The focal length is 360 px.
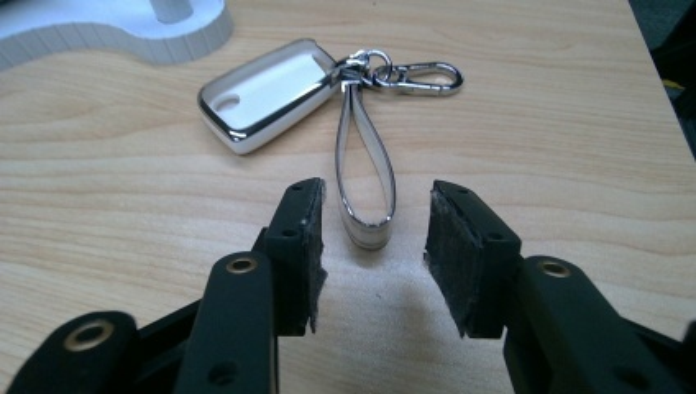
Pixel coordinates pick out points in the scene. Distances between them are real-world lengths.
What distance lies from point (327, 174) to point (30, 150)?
13.8 cm

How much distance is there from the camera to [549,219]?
0.449 feet

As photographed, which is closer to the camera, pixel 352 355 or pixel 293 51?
pixel 352 355

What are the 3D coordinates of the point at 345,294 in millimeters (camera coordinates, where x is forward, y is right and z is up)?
(122, -1, -34)

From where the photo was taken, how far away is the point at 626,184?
0.14 meters

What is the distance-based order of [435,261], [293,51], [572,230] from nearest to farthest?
[435,261] → [572,230] → [293,51]

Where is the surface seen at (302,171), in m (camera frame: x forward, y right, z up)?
(0.152, -0.019, 0.011)

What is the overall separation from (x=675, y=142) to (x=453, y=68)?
0.341ft

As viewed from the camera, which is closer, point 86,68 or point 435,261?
point 435,261

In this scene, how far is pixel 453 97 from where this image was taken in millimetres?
177

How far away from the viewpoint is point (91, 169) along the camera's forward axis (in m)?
0.15

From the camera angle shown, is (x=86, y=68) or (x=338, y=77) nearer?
(x=338, y=77)

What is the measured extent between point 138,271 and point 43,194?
0.204ft

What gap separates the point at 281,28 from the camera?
0.21 m

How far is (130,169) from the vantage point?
0.15 m

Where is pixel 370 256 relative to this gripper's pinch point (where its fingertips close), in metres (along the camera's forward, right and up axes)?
(0.017, -0.001, -0.015)

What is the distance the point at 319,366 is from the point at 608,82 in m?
0.19

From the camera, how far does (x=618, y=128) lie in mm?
163

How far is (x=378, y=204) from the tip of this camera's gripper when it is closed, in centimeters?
3.0

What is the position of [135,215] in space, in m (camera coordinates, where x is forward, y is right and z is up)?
(0.141, -0.084, -0.008)

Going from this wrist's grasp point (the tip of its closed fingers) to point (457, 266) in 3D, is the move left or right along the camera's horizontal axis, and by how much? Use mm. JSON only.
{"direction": "right", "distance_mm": 17}

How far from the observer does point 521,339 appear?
0.07 metres

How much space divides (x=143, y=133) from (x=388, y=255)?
5.00 inches

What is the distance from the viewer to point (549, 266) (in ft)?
0.23

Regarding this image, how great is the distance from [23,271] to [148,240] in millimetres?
44

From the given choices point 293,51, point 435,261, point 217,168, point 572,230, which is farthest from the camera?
point 293,51

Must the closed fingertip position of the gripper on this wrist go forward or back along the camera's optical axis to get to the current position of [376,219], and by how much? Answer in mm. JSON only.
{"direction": "forward", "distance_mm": 26}
